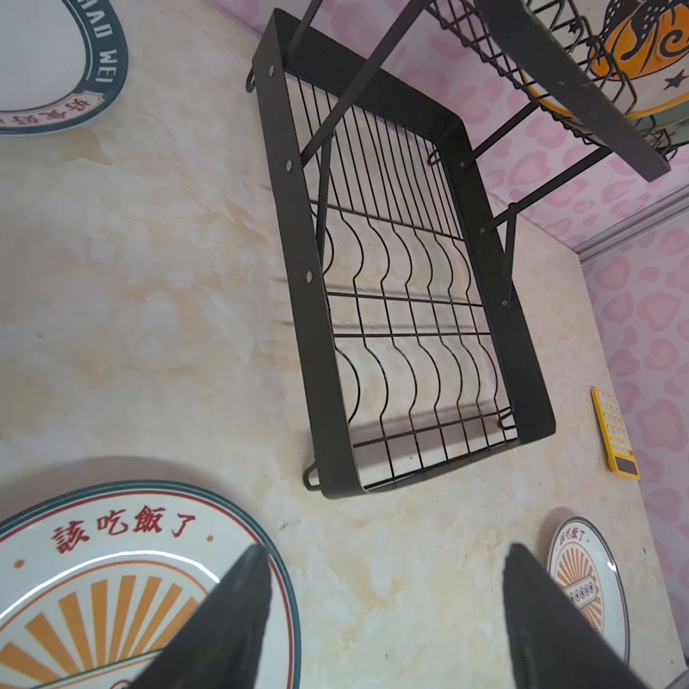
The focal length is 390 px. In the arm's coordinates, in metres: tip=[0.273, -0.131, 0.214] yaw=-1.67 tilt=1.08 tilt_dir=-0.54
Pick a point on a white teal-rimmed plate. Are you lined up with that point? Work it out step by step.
White teal-rimmed plate: pixel (55, 606)
Spot straight below the gripper: (175, 559)
Error right in the image ≈ -0.052 m
Error up in the image ≈ -0.019 m
Image right, in the arm's axes = (cos(yaw), sin(yaw)) = (cos(-1.67), sin(-1.67)) = (-0.099, -0.995)
Image up, in the arm's axes = (-sin(yaw), cos(yaw)) = (0.995, -0.099)
Move = error right · image right + error up · image up = -0.052 · (-0.099, -0.995) + (-0.019) · (0.995, -0.099) = (-0.014, 0.054) m
Goal = tip + move = (0.273, -0.131) + (-0.014, 0.054) = (0.259, -0.077) m
Length of the move = √((-0.014)² + 0.054²) = 0.056 m
Lined up (within 0.02 m)? 0.056 ≥ 0.02, so no
